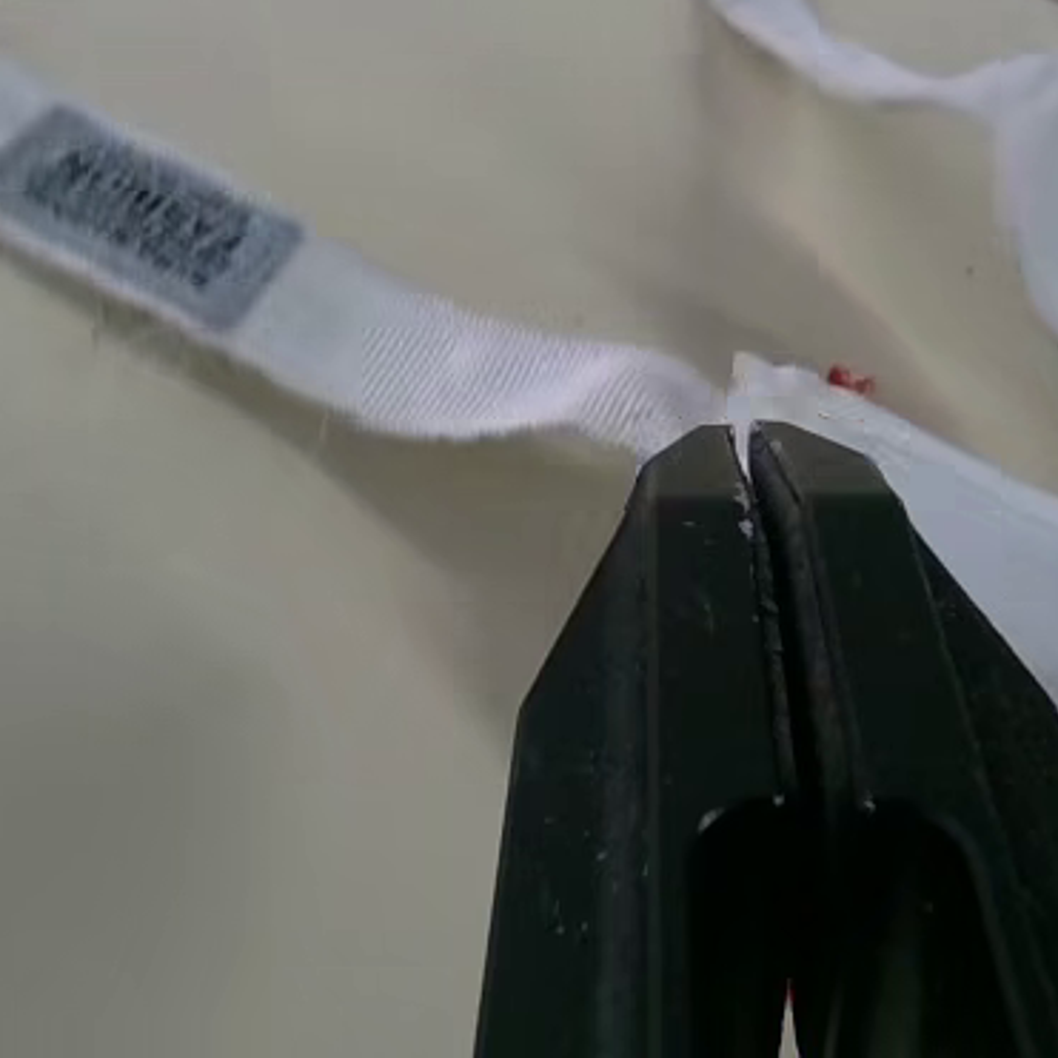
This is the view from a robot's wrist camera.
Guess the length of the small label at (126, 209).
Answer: Approx. 3.9 cm.
